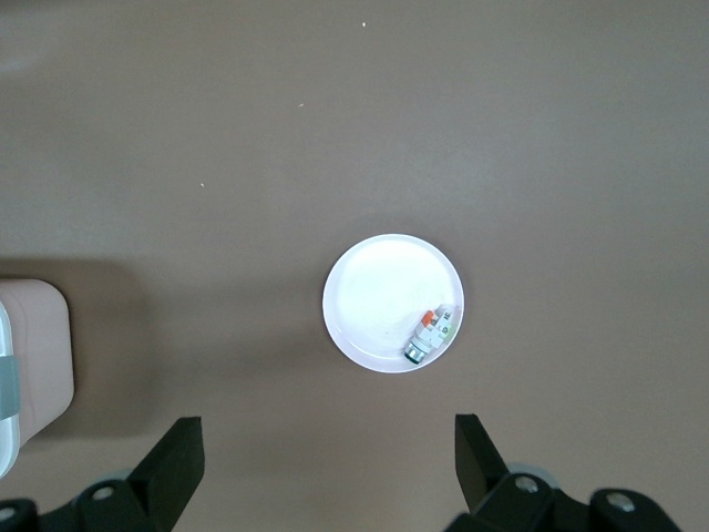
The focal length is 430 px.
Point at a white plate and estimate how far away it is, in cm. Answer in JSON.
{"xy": [392, 277], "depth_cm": 57.1}
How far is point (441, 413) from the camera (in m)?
0.591
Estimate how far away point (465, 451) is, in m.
0.134
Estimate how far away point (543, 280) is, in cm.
57.0
